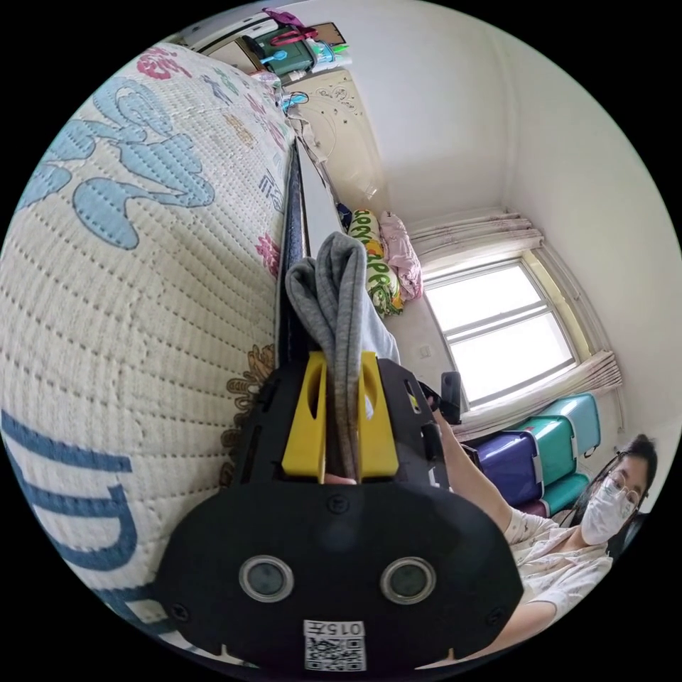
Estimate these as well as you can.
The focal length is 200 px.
Distance of pixel (379, 307) relative to pixel (493, 392)?
[1] 136 centimeters
[2] 282 centimeters
[1] 136 centimeters
Tell me the distance between pixel (523, 318) and pixel (385, 179).
[1] 210 centimeters
[2] 120 centimeters
[1] 210 centimeters
Estimate depth: pixel (379, 307).
[1] 545 centimeters
[2] 299 centimeters
[3] 90 centimeters
[4] 164 centimeters
[4] 164 centimeters
